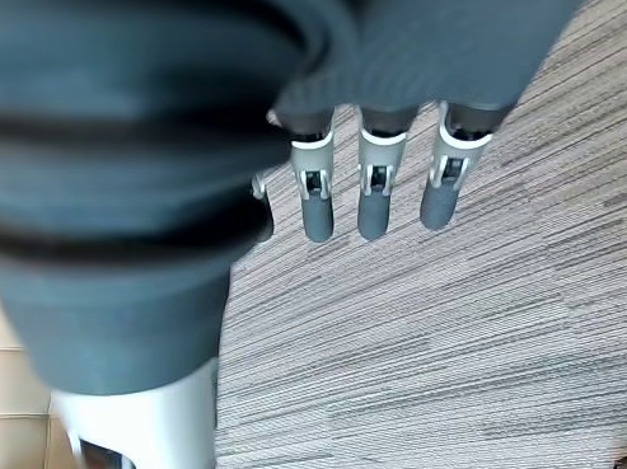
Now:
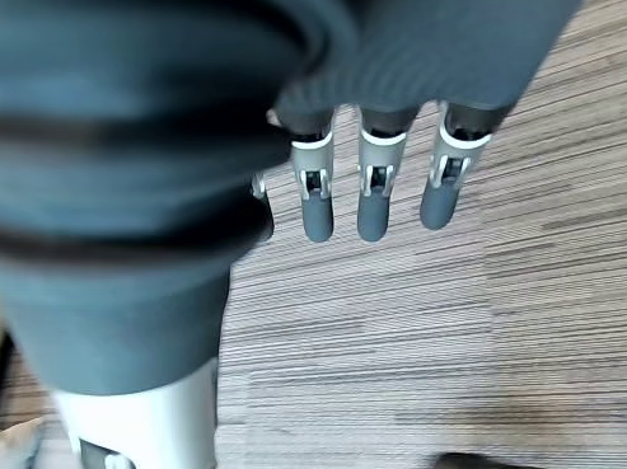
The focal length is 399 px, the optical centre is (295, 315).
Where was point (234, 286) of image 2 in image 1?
[295, 323]
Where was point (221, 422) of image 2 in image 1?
[310, 458]
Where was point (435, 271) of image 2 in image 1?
[494, 273]
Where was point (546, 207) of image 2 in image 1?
[604, 182]
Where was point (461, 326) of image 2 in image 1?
[534, 326]
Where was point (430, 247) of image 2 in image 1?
[482, 249]
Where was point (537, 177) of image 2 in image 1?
[585, 152]
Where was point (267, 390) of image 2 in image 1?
[347, 421]
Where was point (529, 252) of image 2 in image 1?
[595, 234]
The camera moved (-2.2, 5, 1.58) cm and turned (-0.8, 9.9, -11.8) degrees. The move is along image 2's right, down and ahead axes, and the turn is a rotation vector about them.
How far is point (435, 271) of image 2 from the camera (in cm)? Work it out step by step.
In image 1: (494, 273)
Lens distortion: small
With the camera's turn undone = (494, 273) rotated by (0.8, -9.9, 11.8) degrees = (419, 302)
Disparity in y = 302 - 271 = 31 px
Pixels from centre = 302 - 315 = -13 px
Depth = (focal length * move down - pixels from centre * move ahead) / disparity = (399 * 5 - (-13) * 1.58) / 31 = (1995 - (-20.54)) / 31 = 2015.54 / 31 = 65.0 cm
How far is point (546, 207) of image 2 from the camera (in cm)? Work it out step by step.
In image 1: (604, 182)
Lens distortion: small
With the camera's turn undone = (604, 182) rotated by (0.8, -9.9, 11.8) degrees = (525, 243)
Disparity in y = 243 - 207 = 36 px
Pixels from centre = 243 - 315 = -72 px
Depth = (focal length * move down - pixels from centre * move ahead) / disparity = (399 * 5 - (-72) * 1.58) / 36 = (1995 - (-113.76)) / 36 = 2108.76 / 36 = 58.6 cm
